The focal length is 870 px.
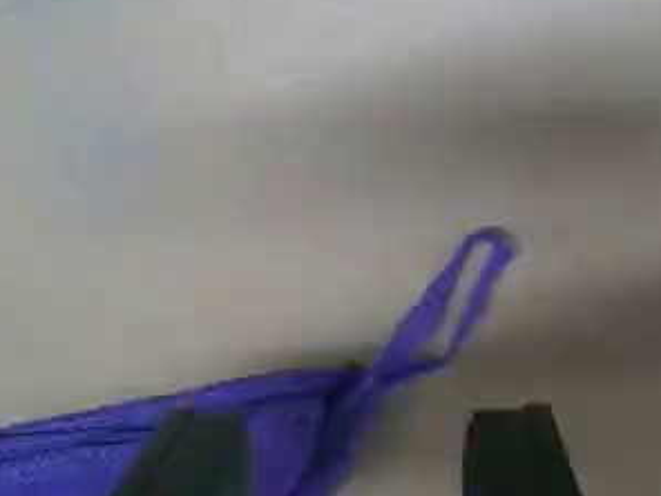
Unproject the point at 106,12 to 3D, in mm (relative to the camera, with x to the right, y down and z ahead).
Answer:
(-53, -56, 206)

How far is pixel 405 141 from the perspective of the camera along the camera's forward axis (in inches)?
7.79

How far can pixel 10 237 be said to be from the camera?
0.225 meters

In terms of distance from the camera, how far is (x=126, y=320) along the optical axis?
224mm

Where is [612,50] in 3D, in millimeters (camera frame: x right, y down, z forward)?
(62, -44, 183)

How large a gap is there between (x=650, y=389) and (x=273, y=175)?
10.2cm

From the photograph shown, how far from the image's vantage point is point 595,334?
19.9cm

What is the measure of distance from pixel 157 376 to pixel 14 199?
56 millimetres

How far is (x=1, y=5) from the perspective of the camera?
211mm

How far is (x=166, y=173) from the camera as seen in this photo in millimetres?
212

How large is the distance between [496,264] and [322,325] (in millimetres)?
45

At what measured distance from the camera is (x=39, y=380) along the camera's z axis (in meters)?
0.233

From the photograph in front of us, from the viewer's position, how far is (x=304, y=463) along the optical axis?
0.721 ft

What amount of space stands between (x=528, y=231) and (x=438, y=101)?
0.119 feet

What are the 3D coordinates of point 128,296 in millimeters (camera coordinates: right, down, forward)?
(-49, 11, 222)

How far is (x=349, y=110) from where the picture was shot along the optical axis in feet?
0.653

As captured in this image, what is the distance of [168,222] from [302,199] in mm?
34

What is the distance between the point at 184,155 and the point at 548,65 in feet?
0.290
